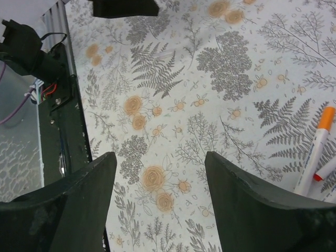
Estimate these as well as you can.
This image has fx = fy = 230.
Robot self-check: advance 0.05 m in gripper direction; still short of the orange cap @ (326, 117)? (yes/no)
yes
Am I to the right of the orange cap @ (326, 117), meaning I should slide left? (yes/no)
no
